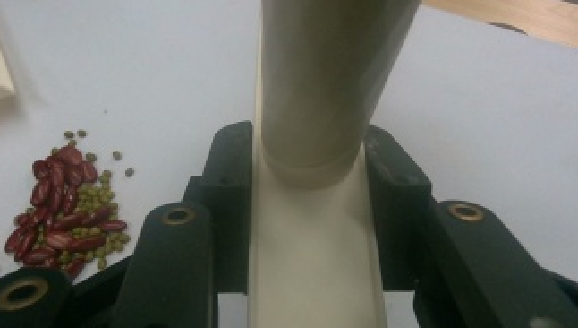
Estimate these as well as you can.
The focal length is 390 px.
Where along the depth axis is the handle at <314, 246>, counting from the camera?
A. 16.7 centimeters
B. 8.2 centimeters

B.

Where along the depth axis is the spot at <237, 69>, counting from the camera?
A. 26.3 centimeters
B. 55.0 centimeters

A.

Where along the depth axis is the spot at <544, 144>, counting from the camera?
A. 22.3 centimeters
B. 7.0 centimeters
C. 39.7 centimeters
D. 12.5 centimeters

A.

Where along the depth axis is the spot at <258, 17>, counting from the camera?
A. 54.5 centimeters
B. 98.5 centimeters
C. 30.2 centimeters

C.

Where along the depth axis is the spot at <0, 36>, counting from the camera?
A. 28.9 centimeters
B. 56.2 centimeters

A.

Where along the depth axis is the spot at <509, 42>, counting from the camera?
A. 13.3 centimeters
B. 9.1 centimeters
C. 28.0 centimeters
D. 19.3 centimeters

C.

